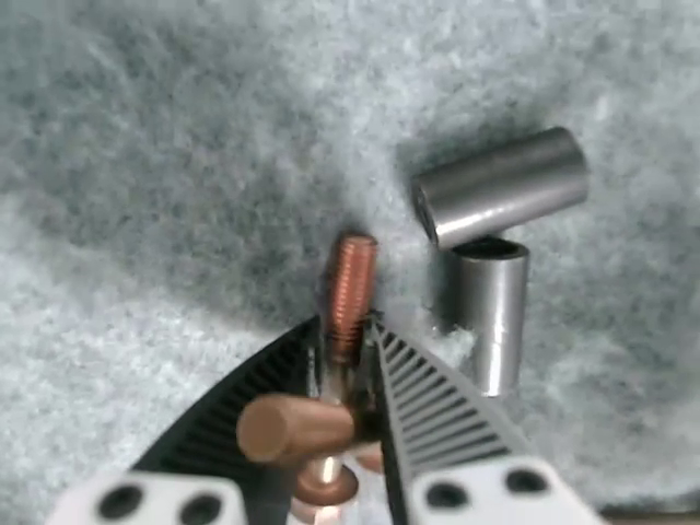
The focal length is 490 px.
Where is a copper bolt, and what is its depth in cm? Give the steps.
Position in the image: (356, 261)
Opposite edges: (340, 364), (360, 234)
Apparent size = sqrt((360 - 340)^2 + (364 - 234)^2) = 132 px
Real size ≈ 3.2 cm
Depth = focal length * real size / apparent size = 490 * 3.2 / 132 = 11.9 cm
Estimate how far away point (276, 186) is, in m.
0.112
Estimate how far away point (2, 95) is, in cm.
10.3
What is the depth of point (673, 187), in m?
0.119
